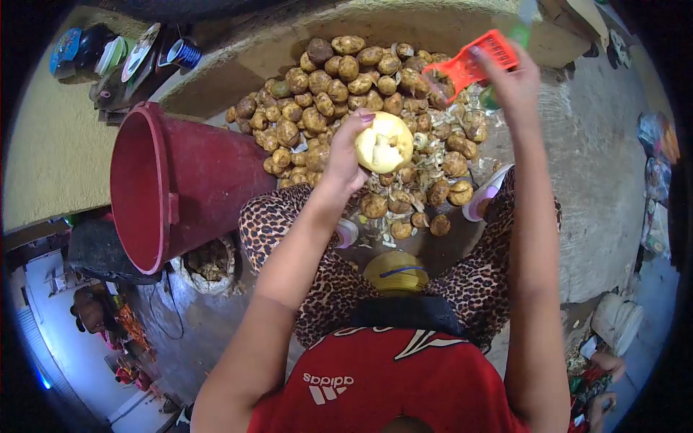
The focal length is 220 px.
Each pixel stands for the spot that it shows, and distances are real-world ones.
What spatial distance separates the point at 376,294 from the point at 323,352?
0.237m

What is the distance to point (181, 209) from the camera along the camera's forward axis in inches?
14.63

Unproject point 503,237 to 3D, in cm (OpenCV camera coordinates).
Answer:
(25.3, 3.6, 28.9)

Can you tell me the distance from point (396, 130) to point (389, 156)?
0.032 metres

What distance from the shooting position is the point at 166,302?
3.666 feet

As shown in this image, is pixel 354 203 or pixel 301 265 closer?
pixel 301 265

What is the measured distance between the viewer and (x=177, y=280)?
3.473 feet

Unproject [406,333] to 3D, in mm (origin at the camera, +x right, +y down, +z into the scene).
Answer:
(80, 155, 255)

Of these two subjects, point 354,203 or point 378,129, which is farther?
point 354,203

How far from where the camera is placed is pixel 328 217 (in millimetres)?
303

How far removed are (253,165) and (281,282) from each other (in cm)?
48.8

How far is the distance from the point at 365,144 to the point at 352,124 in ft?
0.092

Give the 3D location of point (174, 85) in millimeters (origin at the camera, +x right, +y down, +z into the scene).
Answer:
(-566, -431, 479)

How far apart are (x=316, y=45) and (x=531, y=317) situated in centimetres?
70.1

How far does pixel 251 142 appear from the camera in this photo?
69.0 cm

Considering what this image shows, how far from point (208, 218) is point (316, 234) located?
0.360 m

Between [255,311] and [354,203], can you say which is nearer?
[255,311]

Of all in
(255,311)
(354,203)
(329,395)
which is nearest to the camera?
(329,395)

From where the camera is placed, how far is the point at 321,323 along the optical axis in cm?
37.5

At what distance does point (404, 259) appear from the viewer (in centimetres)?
72.0

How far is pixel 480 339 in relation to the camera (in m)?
0.305

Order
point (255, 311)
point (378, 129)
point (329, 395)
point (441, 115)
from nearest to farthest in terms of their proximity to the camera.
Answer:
point (329, 395) < point (378, 129) < point (255, 311) < point (441, 115)

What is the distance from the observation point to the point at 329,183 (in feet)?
0.937
